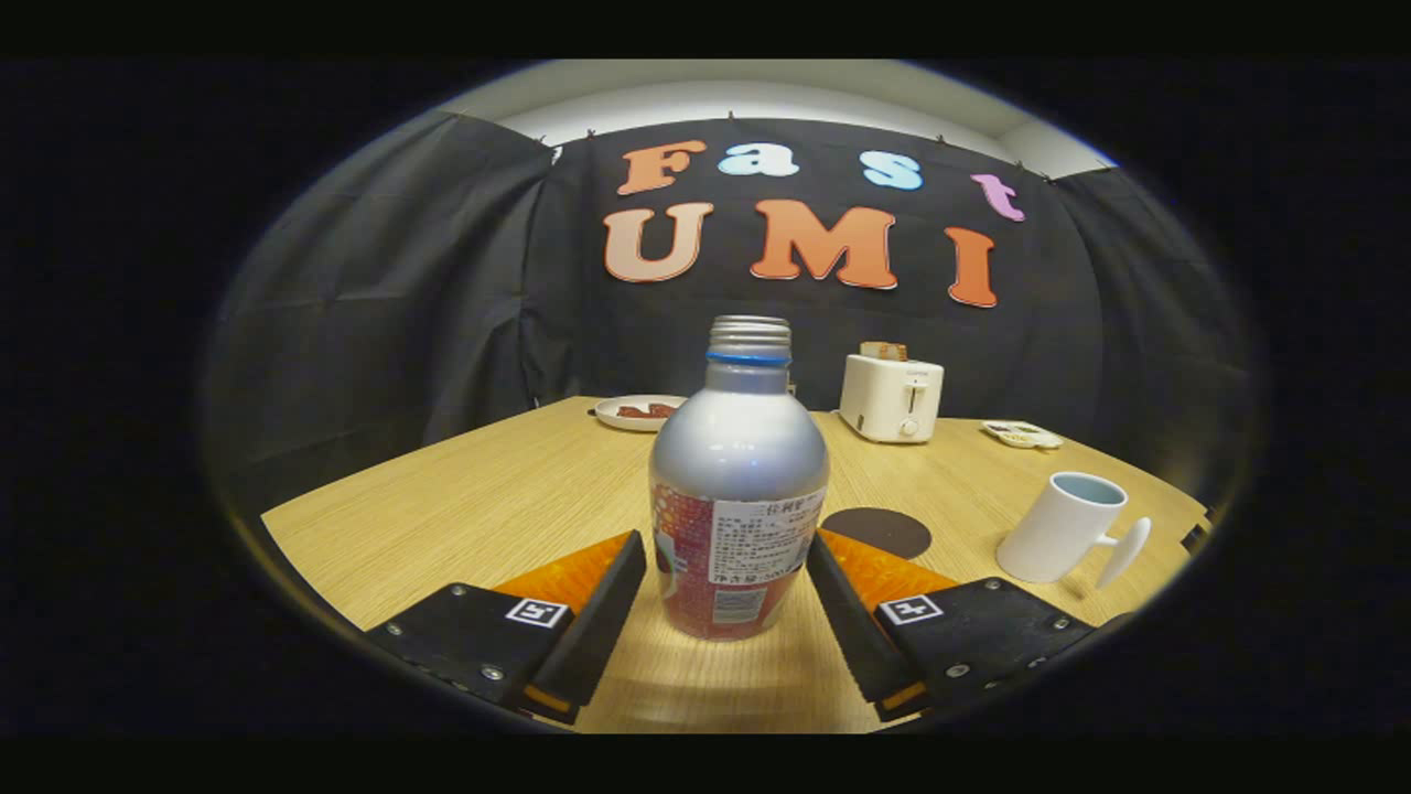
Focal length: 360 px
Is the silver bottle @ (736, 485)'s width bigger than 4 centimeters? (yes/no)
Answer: yes
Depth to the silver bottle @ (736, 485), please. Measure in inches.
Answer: ~4.4 inches
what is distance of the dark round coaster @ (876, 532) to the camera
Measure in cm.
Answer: ~28.1 centimeters
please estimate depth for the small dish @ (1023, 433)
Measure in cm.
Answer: ~50.7 centimeters
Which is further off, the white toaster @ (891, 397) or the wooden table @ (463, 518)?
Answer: the white toaster
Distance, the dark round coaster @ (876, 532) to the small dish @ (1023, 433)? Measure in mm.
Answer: ~513 millimeters
